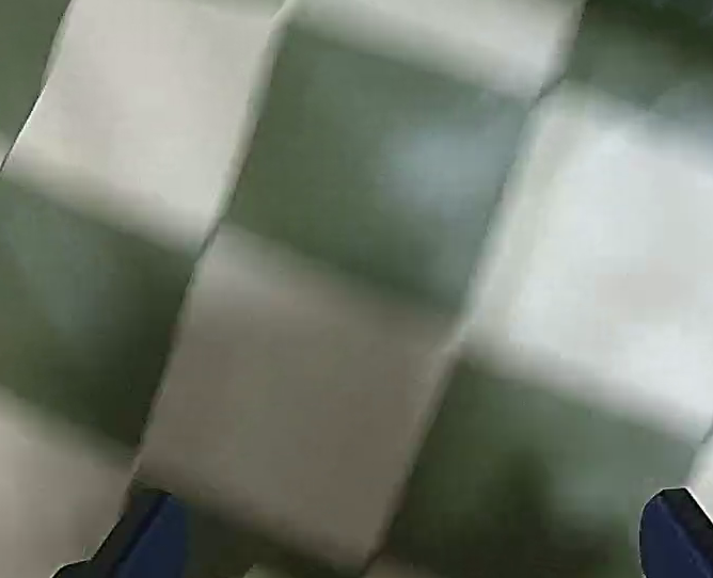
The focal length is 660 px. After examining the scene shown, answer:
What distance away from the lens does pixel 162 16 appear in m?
0.190

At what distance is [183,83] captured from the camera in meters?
0.189

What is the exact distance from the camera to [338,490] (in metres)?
0.180

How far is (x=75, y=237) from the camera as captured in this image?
19.0 centimetres

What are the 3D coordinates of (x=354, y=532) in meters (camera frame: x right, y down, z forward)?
(-0.001, 0.068, 0.178)

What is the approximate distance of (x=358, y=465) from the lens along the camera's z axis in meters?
0.180

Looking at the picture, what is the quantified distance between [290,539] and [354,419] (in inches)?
1.56

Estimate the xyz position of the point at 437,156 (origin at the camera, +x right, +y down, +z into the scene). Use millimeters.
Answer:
(22, -37, 180)

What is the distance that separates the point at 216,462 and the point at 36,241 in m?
0.088

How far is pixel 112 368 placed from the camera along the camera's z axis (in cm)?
18.6

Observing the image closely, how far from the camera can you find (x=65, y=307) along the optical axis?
0.188 m

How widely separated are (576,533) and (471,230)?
9.1 centimetres

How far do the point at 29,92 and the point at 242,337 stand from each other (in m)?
0.110

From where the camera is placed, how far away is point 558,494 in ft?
0.566

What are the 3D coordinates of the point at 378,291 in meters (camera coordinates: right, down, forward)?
(0.006, 0.001, 0.180)

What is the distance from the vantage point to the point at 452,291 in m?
0.178

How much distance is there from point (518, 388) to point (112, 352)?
0.117 m

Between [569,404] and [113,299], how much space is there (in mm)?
134
